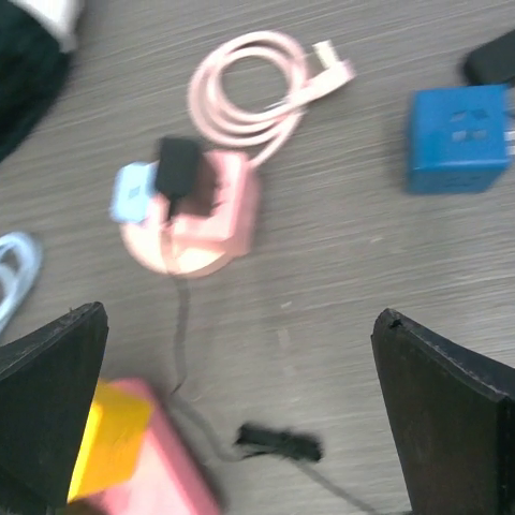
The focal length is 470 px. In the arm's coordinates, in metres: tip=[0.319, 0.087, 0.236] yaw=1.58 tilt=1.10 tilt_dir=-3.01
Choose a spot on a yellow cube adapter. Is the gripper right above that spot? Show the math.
Yellow cube adapter: pixel (120, 410)
Where the gripper would land: (304, 344)
Gap right in the image ~ -0.114 m
Gap up in the image ~ -0.045 m
Image right, in the arm's axes = (cos(yaw), sin(yaw)) = (cos(1.58), sin(1.58)) = (-0.009, 1.000)
Image up, in the arm's axes = (-sin(yaw), cos(yaw)) = (-1.000, -0.009)
Move = gap right * image right + gap up * image up = -0.114 * (-0.009, 1.000) + (-0.045) * (-1.000, -0.009) = (0.046, -0.114) m
New position = tip + move = (0.319, 0.087) + (0.046, -0.114) = (0.365, -0.027) m
Distance to move = sqrt(0.046**2 + (-0.114)**2) = 0.123 m
Lined up (within 0.02 m)? 0.123 >= 0.02, so no
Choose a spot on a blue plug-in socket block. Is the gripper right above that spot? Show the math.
Blue plug-in socket block: pixel (133, 187)
Where the gripper would land: (304, 344)
Gap right in the image ~ -0.112 m
Gap up in the image ~ 0.109 m
Image right, in the arm's axes = (cos(yaw), sin(yaw)) = (cos(1.58), sin(1.58)) = (-0.009, 1.000)
Image up, in the arm's axes = (-sin(yaw), cos(yaw)) = (-1.000, -0.009)
Move = gap right * image right + gap up * image up = -0.112 * (-0.009, 1.000) + 0.109 * (-1.000, -0.009) = (-0.108, -0.113) m
New position = tip + move = (0.319, 0.087) + (-0.108, -0.113) = (0.211, -0.026) m
Distance to move = sqrt((-0.108)**2 + (-0.113)**2) = 0.156 m
Lined up (within 0.02 m)? 0.156 >= 0.02, so no
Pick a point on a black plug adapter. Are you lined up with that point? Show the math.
Black plug adapter: pixel (506, 61)
Where the gripper would land: (304, 344)
Gap right in the image ~ 0.159 m
Gap up in the image ~ 0.204 m
Image right, in the arm's axes = (cos(yaw), sin(yaw)) = (cos(1.58), sin(1.58)) = (-0.009, 1.000)
Image up, in the arm's axes = (-sin(yaw), cos(yaw)) = (-1.000, -0.009)
Move = gap right * image right + gap up * image up = 0.159 * (-0.009, 1.000) + 0.204 * (-1.000, -0.009) = (-0.205, 0.157) m
New position = tip + move = (0.319, 0.087) + (-0.205, 0.157) = (0.114, 0.244) m
Distance to move = sqrt((-0.205)**2 + 0.157**2) = 0.258 m
Lined up (within 0.02 m)? 0.258 >= 0.02, so no
